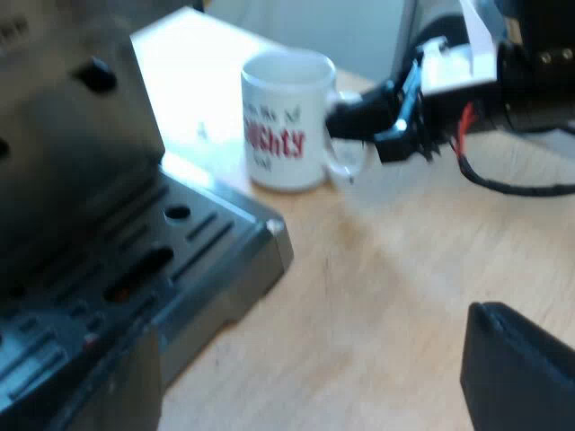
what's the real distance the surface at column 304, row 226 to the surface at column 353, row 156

9.0 centimeters

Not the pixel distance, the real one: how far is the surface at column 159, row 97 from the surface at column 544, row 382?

56.8 centimeters

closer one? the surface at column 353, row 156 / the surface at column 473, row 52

the surface at column 473, row 52

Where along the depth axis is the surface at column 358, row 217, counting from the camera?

48.8 centimeters

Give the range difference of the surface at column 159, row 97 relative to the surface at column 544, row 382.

50.9 centimeters

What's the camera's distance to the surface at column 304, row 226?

47.6 centimeters

